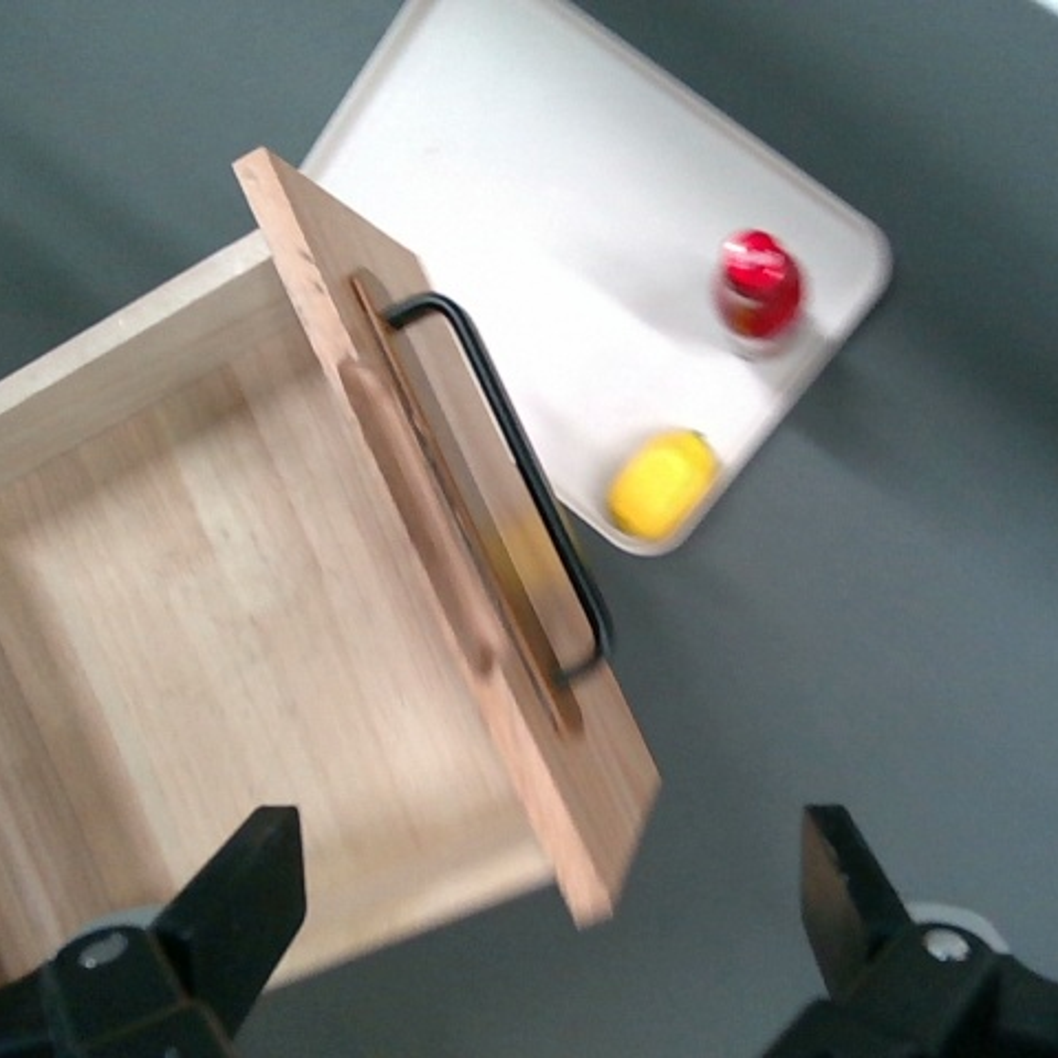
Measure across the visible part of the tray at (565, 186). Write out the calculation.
Actual size ~ 38.9 cm
Edge pixels: (357, 81), (782, 415)
Size in the image = sqrt((782 - 357)**2 + (415 - 81)**2) = 541 px
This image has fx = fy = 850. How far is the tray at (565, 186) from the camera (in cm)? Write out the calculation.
Depth = focal length * actual size / size in the image = 850 * 38.9 / 541 = 61.1 cm
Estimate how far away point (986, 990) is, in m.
0.089
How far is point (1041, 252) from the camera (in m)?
0.540
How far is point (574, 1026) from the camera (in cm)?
63.7
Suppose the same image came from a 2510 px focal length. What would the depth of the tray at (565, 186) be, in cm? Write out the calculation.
Depth = focal length * actual size / size in the image = 2510 * 38.9 / 541 = 180.5 cm
